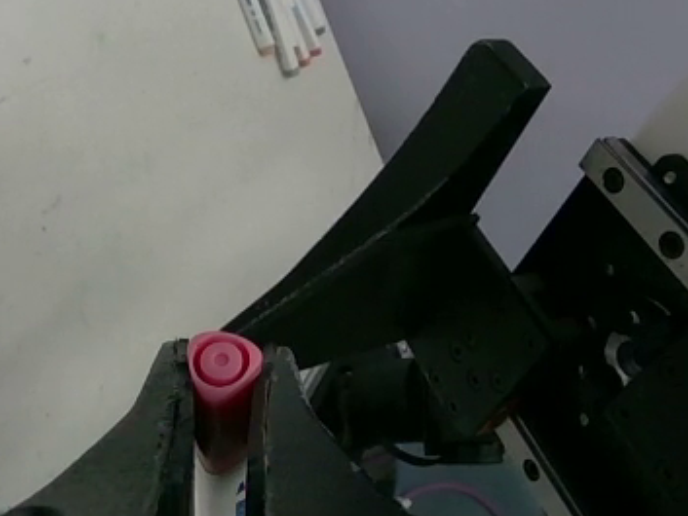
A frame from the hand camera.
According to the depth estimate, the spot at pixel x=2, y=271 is 349 mm from the camera.
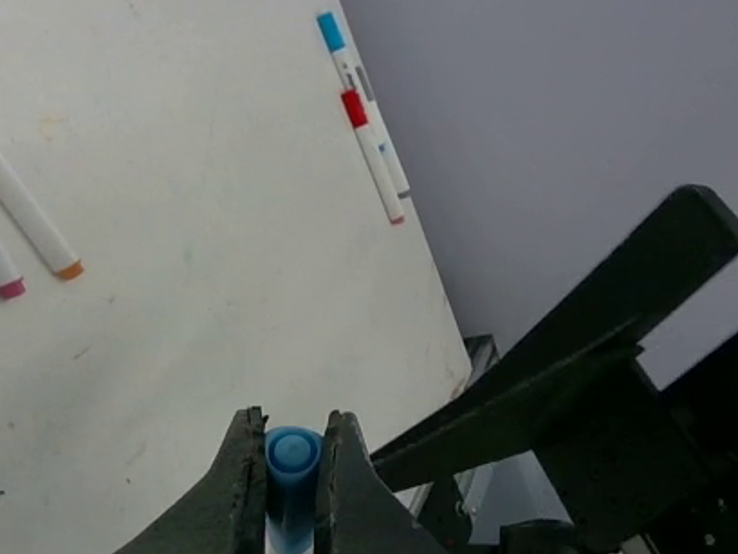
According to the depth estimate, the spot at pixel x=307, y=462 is 112 mm from the camera.
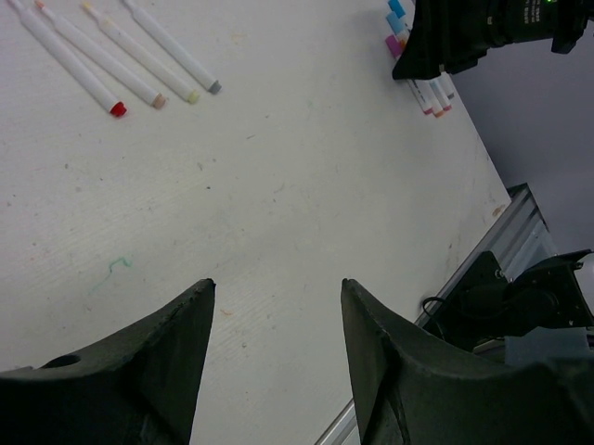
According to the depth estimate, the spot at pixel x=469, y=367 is 64 mm from the camera.
